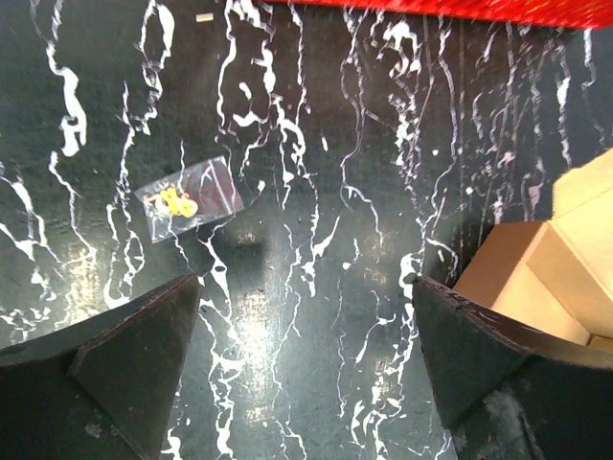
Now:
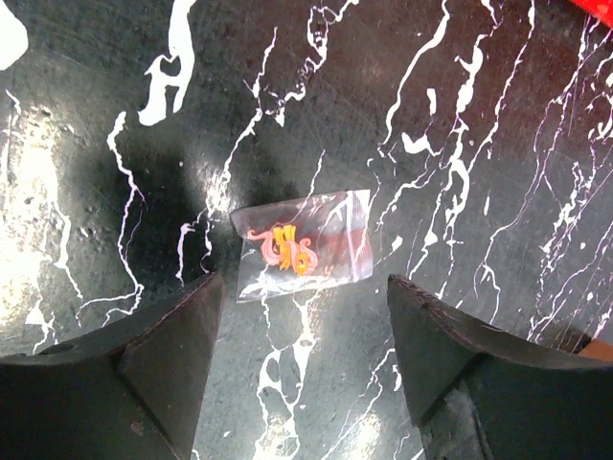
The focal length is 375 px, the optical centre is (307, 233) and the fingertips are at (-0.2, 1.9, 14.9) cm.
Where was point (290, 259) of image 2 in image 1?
[177, 208]
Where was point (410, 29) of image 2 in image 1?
[211, 56]
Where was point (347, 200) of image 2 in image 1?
[210, 166]
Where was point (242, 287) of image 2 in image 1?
[152, 232]
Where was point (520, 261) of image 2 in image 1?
[379, 176]
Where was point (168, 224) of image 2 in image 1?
[98, 208]
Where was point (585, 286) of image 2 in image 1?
[458, 182]
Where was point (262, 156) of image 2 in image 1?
[143, 154]
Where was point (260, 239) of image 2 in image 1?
[152, 200]
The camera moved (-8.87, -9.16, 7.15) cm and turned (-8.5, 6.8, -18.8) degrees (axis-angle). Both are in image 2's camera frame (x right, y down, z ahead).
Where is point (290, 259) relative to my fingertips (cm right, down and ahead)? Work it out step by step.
Same point in image 1: (177, 208)
Lens distortion: small
Corrected for the turn = (177, 208) rotated by (8.5, -6.8, 18.8) degrees = (147, 97)
Shift in y = 97 − 259 = -162 px
Pixels from centre = 97 − 233 = -136 px
Depth = (focal length × move down − pixels from centre × move ahead) ÷ shift = (375 × (-9.16) − (-136) × 7.15) ÷ (-162) = (-3435 − (-972.4)) ÷ (-162) = -2462.6 ÷ (-162) = 15.2 cm
Right of the camera = (x − centre x) × depth ÷ focal length = (290 − 307) × 15.2 ÷ 375 = -0.7 cm
Down from the camera = (y − centre y) × depth ÷ focal length = (259 − 233) × 15.2 ÷ 375 = 1.1 cm
From the fingertips = (right, down, depth) − fingertips = (-0.7, 1.1, 15.2) − (-0.2, 1.9, 14.9) = (-0.5, -0.8, 0.3) cm
If I closed now, would that point be between the fingertips? maybe
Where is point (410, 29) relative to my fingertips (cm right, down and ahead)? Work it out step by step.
Same point in image 1: (211, 56)
Lens distortion: small
Corrected for the turn = (211, 56) rotated by (8.5, -6.8, 18.8) degrees = (232, -57)
Shift in x = 232 − 410 = -178 px
Pixels from centre = 232 − 307 = -75 px
Depth = (focal length × move right − pixels from centre × move ahead) ÷ shift = (375 × (-8.87) − (-75) × 7.15) ÷ (-178) = (-3326.25 − (-536.25)) ÷ (-178) = -2790 ÷ (-178) = 15.7 cm
Right of the camera ≈ 4.3 cm
Down from the camera ≈ -8.7 cm
From the fingertips = (right, down, depth) − fingertips = (4.3, -8.7, 15.7) − (-0.2, 1.9, 14.9) = (4.5, -10.6, 0.8) cm
If I closed now, would that point be between the fingertips? no
